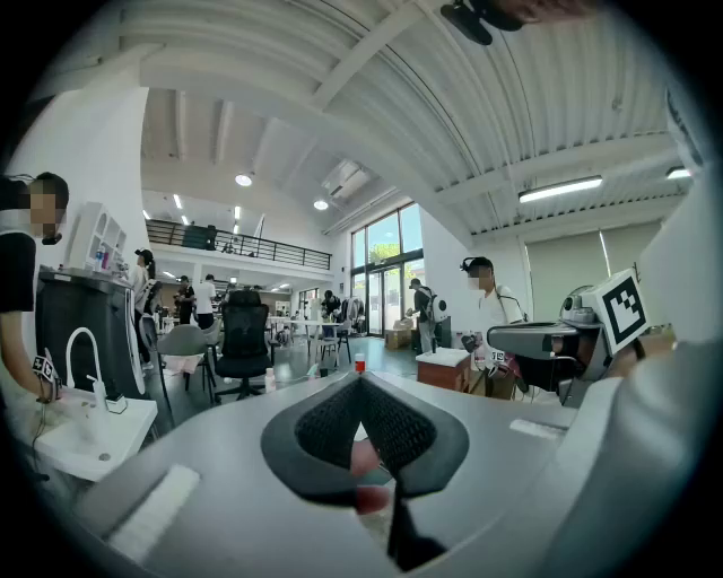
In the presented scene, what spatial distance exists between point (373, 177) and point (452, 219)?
3605mm

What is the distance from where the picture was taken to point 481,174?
1597mm

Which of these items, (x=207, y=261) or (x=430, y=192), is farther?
(x=207, y=261)

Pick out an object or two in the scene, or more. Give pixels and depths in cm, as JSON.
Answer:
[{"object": "red bottle", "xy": [359, 365], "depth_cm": 94.7}]

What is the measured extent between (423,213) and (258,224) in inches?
259.55

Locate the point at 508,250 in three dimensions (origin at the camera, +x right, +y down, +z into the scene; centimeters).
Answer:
(302.1, -76.4, 276.6)

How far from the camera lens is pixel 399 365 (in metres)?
2.849

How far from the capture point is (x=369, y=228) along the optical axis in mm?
6445

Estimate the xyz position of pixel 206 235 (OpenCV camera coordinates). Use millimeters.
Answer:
(-5031, -1711, 4303)

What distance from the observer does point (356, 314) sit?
19.513 ft

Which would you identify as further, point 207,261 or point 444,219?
point 207,261

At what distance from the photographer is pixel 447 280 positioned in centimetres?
376.2

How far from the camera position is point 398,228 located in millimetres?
5404

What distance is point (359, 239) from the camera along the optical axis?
6.840m

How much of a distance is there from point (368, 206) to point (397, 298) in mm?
3334

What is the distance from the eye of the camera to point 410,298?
4.886m

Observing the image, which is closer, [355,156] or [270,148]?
[355,156]

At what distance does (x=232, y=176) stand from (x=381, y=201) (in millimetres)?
5501
